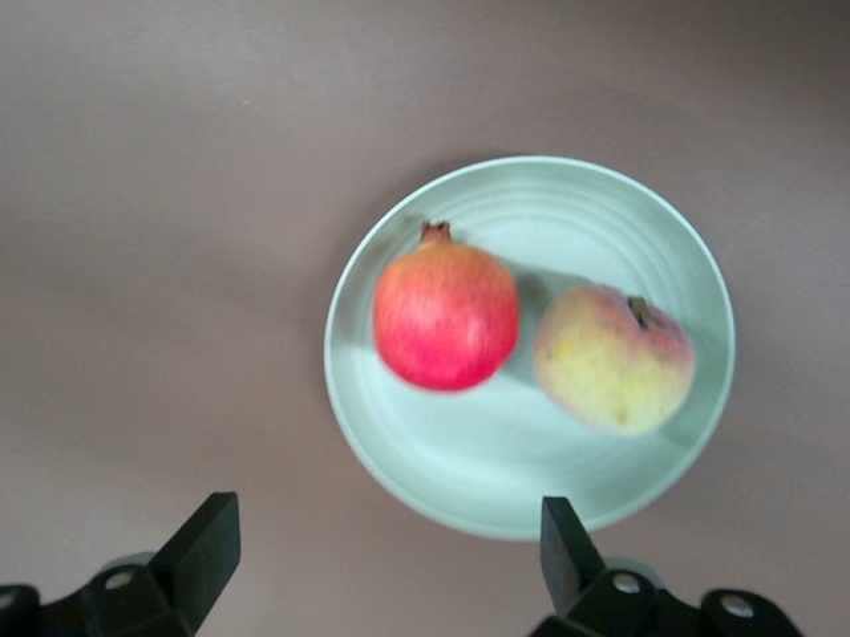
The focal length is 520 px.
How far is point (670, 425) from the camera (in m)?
0.302
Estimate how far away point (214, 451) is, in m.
0.347
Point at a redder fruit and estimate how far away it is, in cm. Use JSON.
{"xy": [446, 301], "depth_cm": 24.0}
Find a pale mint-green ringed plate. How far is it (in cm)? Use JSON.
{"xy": [473, 458], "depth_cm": 32.6}
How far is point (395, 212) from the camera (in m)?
0.268
